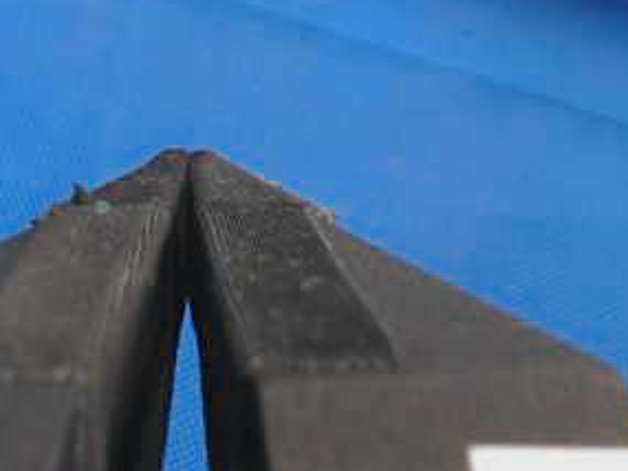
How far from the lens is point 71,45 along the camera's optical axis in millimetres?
269

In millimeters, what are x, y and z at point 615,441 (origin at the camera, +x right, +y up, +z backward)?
(15, -10, -73)

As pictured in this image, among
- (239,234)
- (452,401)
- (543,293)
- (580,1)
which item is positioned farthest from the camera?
(580,1)

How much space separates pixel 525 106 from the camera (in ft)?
0.900

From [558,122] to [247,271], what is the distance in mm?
180

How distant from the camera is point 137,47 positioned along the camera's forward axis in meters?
0.271

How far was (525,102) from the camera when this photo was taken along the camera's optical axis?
27.5cm

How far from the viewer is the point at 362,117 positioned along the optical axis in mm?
267

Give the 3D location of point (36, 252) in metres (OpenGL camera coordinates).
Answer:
(-0.021, -0.001, -0.105)

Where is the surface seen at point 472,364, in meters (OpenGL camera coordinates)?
(0.009, -0.007, -0.080)

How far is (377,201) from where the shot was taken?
0.842ft

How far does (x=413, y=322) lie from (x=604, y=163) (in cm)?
18.7

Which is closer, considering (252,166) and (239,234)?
(239,234)

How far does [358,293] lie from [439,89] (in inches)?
7.18

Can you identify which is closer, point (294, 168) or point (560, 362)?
point (560, 362)

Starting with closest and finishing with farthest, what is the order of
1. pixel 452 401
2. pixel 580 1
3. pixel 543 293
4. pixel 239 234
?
1. pixel 452 401
2. pixel 239 234
3. pixel 543 293
4. pixel 580 1

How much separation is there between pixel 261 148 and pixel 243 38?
2.8cm

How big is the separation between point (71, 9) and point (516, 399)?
21.4 cm

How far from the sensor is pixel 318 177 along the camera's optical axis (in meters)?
0.259

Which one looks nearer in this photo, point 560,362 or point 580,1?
point 560,362

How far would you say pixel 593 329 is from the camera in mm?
247

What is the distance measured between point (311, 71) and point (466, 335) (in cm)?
19.1

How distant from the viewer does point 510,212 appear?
0.259 metres
